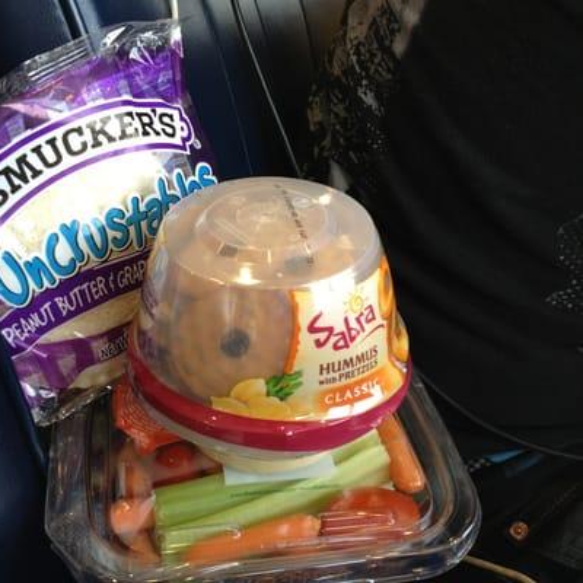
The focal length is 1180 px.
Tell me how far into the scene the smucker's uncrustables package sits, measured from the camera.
0.469 m
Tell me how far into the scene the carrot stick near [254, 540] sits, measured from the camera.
0.456 m
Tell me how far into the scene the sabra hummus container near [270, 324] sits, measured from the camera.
0.424 m
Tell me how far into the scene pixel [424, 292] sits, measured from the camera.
0.554 m
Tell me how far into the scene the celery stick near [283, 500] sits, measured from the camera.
0.463 m
